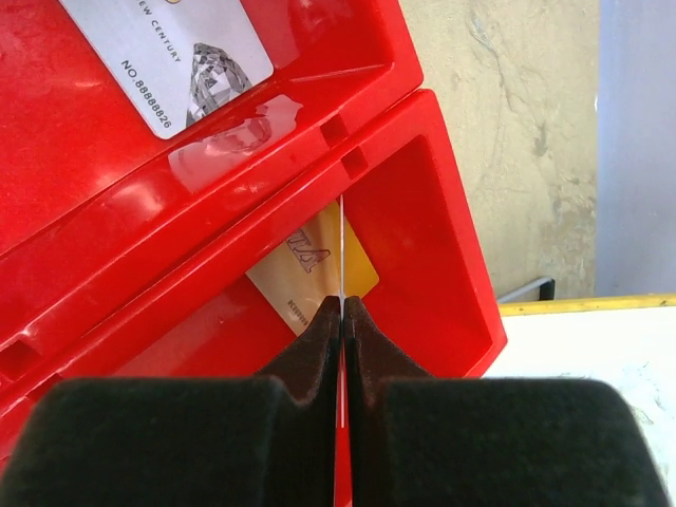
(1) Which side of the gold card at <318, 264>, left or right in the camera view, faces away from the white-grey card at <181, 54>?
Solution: Right.
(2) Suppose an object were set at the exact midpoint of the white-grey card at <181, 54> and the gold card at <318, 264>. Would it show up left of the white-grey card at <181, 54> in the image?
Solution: No.
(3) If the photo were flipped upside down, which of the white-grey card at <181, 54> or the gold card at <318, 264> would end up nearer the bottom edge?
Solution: The white-grey card.
